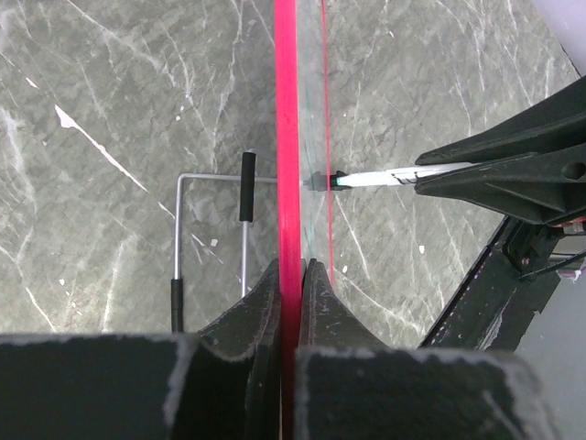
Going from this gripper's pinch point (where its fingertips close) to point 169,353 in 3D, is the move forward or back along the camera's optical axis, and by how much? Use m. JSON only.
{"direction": "back", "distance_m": 0.115}

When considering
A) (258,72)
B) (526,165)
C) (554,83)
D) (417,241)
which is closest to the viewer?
(526,165)

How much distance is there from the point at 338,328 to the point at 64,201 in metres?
0.328

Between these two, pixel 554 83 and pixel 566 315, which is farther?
pixel 554 83

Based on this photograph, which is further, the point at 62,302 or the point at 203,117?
the point at 203,117

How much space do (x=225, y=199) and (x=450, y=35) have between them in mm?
376

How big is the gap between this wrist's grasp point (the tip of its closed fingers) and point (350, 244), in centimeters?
28.9

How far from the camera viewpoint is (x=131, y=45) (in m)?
0.368

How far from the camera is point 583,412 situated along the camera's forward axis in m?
0.539

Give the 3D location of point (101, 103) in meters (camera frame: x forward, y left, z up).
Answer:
(0.356, 0.168, 0.102)

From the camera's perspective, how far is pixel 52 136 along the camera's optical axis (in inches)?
13.43

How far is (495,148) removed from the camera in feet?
0.656

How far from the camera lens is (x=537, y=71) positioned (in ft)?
1.865

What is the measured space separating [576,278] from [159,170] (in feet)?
1.913

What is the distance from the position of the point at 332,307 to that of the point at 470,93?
1.685 feet

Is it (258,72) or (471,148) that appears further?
(258,72)

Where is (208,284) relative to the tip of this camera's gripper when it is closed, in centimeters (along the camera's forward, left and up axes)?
(22.6, 8.2, -4.2)

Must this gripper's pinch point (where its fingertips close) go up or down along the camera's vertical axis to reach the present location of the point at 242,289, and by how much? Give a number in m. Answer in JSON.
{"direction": "down", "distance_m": 0.049}

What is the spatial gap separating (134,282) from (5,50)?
0.216 metres

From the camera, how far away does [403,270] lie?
453mm

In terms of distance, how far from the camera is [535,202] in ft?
0.675

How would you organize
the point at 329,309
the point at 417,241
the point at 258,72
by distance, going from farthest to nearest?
the point at 417,241, the point at 258,72, the point at 329,309

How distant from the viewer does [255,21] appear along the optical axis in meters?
0.414

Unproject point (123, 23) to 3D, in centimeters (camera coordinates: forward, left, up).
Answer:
(36.8, 15.4, 17.9)

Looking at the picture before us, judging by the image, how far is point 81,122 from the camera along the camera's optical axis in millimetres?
349

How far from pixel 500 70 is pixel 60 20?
529mm

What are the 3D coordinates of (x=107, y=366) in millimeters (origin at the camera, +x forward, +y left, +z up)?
(33, 15, -12)
